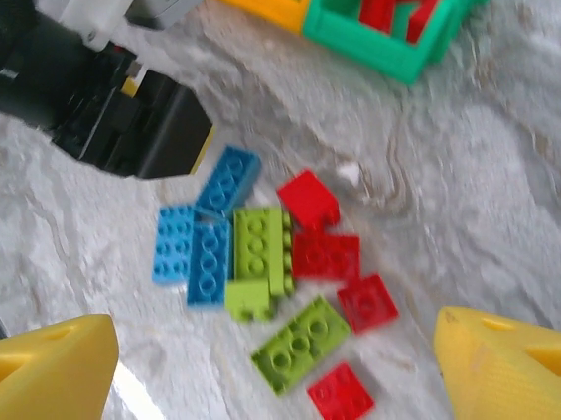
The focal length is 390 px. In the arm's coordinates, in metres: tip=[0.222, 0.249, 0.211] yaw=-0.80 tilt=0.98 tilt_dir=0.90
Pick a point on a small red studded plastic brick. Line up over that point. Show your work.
Small red studded plastic brick: at (369, 308)
Where the gripper would land: (328, 376)
Offset right in the picture ≈ 0.031 m
Offset up in the picture ≈ 0.041 m
Picture right, in the arm's axes = (cos(yaw), sin(yaw)) = (cos(-0.80), sin(-0.80)) = (0.697, -0.717)
Picture up, in the arm's axes = (-sin(yaw), cos(yaw)) = (0.717, 0.697)
Move = offset right × picture right + offset up × picture up = 0.031 × (0.697, -0.717) + 0.041 × (0.717, 0.697) = (0.051, 0.006) m
Target = tip + move = (0.222, 0.249) + (0.051, 0.006) = (0.273, 0.255) m
Distance to move = √(0.051² + 0.006²) = 0.051 m
Already lined up (within 0.02 m)? 0.051 ≥ 0.02, so no
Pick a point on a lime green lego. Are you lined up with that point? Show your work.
Lime green lego: at (319, 330)
Where the gripper would land: (328, 376)
Offset right in the picture ≈ -0.004 m
Offset up in the picture ≈ 0.029 m
Picture right, in the arm's axes = (cos(yaw), sin(yaw)) = (cos(-0.80), sin(-0.80)) = (0.697, -0.717)
Picture up, in the arm's axes = (-sin(yaw), cos(yaw)) = (0.717, 0.697)
Move = offset right × picture right + offset up × picture up = -0.004 × (0.697, -0.717) + 0.029 × (0.717, 0.697) = (0.018, 0.023) m
Target = tip + move = (0.222, 0.249) + (0.018, 0.023) = (0.240, 0.272) m
Distance to move = √(0.018² + 0.023²) = 0.029 m
Lined up (within 0.02 m)? 0.029 ≥ 0.02, so no
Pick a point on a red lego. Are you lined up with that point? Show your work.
Red lego: at (314, 207)
Where the gripper would land: (328, 376)
Offset right in the picture ≈ 0.000 m
Offset up in the picture ≈ 0.113 m
Picture right, in the arm's axes = (cos(yaw), sin(yaw)) = (cos(-0.80), sin(-0.80)) = (0.697, -0.717)
Picture up, in the arm's axes = (-sin(yaw), cos(yaw)) = (0.717, 0.697)
Move = offset right × picture right + offset up × picture up = 0.000 × (0.697, -0.717) + 0.113 × (0.717, 0.697) = (0.081, 0.079) m
Target = tip + move = (0.222, 0.249) + (0.081, 0.079) = (0.303, 0.328) m
Distance to move = √(0.081² + 0.079²) = 0.113 m
Lined up (within 0.02 m)? 0.113 ≥ 0.02, so no
